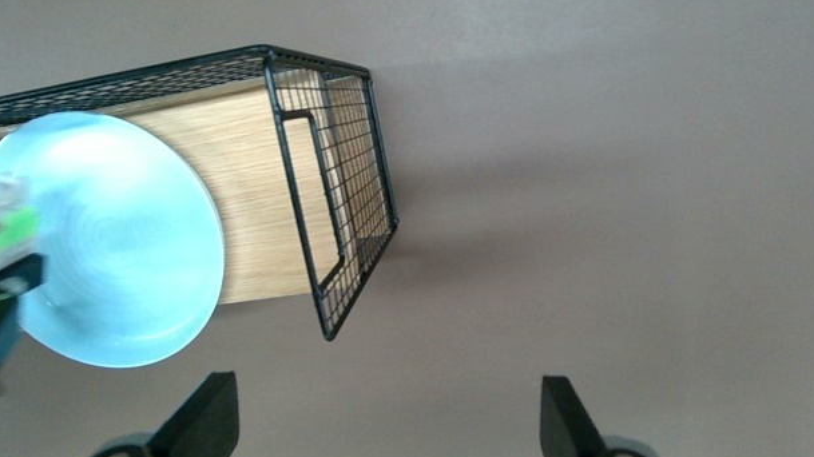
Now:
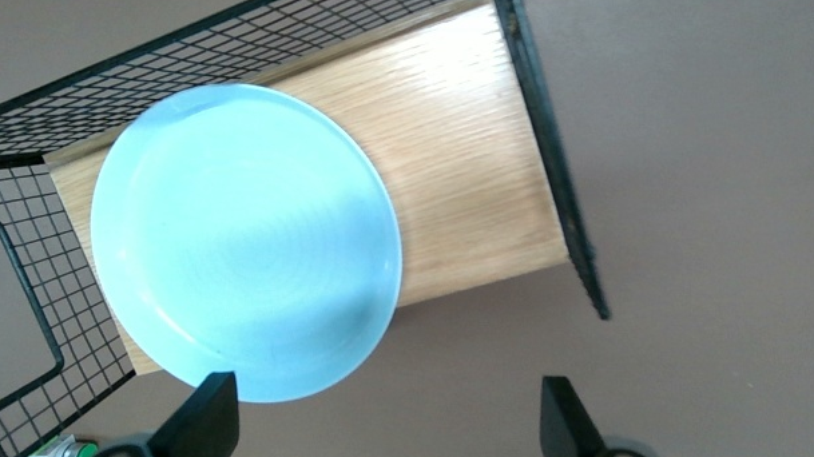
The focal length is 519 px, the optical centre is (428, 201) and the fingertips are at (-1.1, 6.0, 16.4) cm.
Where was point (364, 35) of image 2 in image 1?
[214, 88]
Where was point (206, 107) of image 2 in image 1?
[76, 126]
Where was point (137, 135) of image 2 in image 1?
[22, 139]
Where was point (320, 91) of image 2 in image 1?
[176, 126]
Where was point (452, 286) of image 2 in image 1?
[269, 293]
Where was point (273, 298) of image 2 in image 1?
[126, 284]
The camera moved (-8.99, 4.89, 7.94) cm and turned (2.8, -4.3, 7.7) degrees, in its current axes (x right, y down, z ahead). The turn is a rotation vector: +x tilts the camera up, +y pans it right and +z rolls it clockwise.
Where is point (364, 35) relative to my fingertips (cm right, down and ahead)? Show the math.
Same point in image 1: (214, 88)
Lens distortion: small
Corrected for the turn = (214, 88) rotated by (-2.8, 4.3, -7.7) degrees = (249, 143)
Shift in x = 249 - 364 = -115 px
Pixels from centre = 249 - 428 = -179 px
Depth = (focal length * move right - pixels from centre * move ahead) / shift = (519 * (-8.99) - (-179) * 7.94) / (-115) = (-4665.81 - (-1421.26)) / (-115) = -3244.55 / (-115) = 28.2 cm
Right of the camera = (x - centre x) * depth / focal length = (364 - 428) * 28.2 / 519 = -3.5 cm
Down from the camera = (y - centre y) * depth / focal length = (35 - 201) * 28.2 / 519 = -9.0 cm
From the fingertips = (right, down, depth) - fingertips = (-3.5, -9.0, 28.2) - (-1.1, 6.0, 16.4) = (-2.4, -15.0, 11.8) cm
Between the fingers? no
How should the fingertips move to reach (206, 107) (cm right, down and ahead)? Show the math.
Same point in image 1: (76, 126)
Lens distortion: small
Corrected for the turn = (76, 126) rotated by (-2.8, 4.3, -7.7) degrees = (126, 197)
Shift in y = 197 - 107 = 90 px
Pixels from centre = 197 - 201 = -4 px
Depth = (focal length * move down - pixels from centre * move ahead) / shift = (519 * 4.89 - (-4) * 7.94) / 90 = (2537.91 - (-31.76)) / 90 = 2569.67 / 90 = 28.6 cm
Right of the camera = (x - centre x) * depth / focal length = (206 - 428) * 28.6 / 519 = -12.2 cm
Down from the camera = (y - centre y) * depth / focal length = (107 - 201) * 28.6 / 519 = -5.2 cm
From the fingertips = (right, down, depth) - fingertips = (-12.2, -5.2, 28.6) - (-1.1, 6.0, 16.4) = (-11.1, -11.2, 12.2) cm
Between the fingers? no
